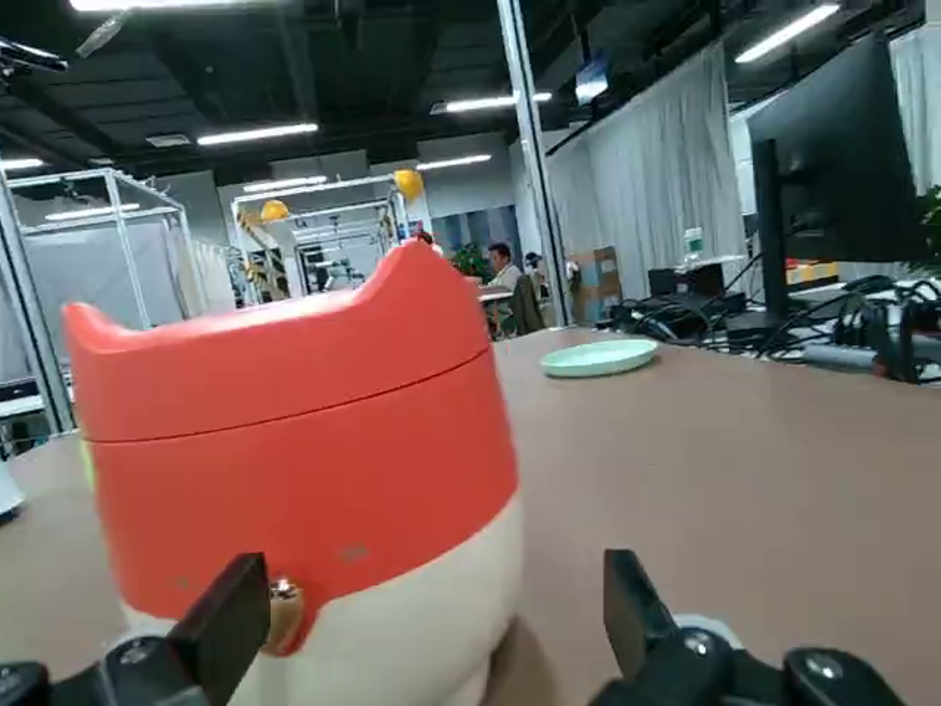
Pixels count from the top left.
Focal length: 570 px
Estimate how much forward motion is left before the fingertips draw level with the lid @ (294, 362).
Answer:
2.3 cm
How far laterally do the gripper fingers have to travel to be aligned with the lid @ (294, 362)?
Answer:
left: 4.6 cm
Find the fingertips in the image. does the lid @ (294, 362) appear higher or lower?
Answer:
higher
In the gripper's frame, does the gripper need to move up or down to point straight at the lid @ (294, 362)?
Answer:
up
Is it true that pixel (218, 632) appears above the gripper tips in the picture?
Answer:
no
